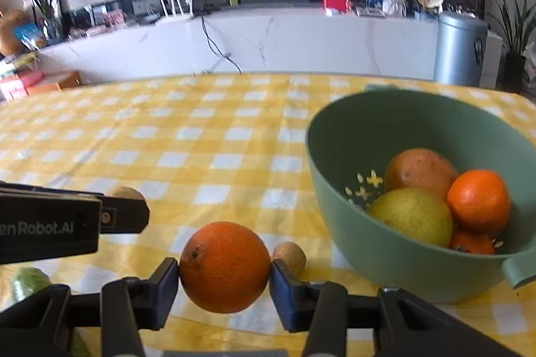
### If a tape measure were stretched from the brown-red fruit at 420,169 to the fat orange at 225,267, which way would it unroll in the image, right or left?
left

### In top-left-origin pixel coordinates, is the y of the orange fruit at 478,200 minus the y of the fat orange at 225,267 positive or negative?
negative

### In normalised coordinates running from -1 at the left edge to +1 at the right edge, is the brown-red fruit at 420,169's horizontal coordinate negative or positive?
positive

### Which way, right or left, should you tell someone standing behind the camera and facing the same way to turn so the yellow-green fruit at 412,214 is straight ahead?
right

